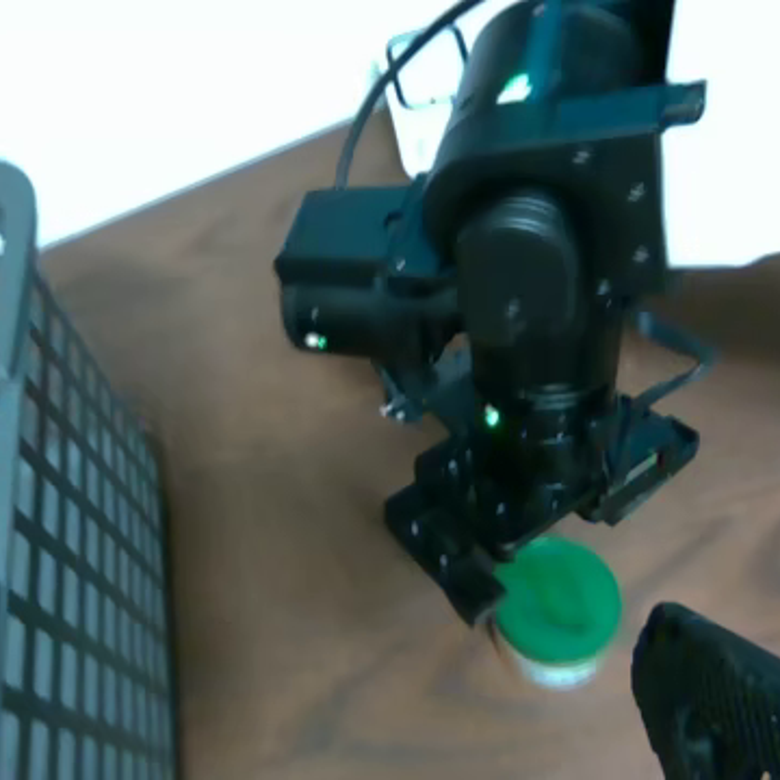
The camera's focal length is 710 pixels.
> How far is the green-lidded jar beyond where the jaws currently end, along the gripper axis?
21.1cm
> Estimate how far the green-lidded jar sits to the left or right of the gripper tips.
Right 14.2cm
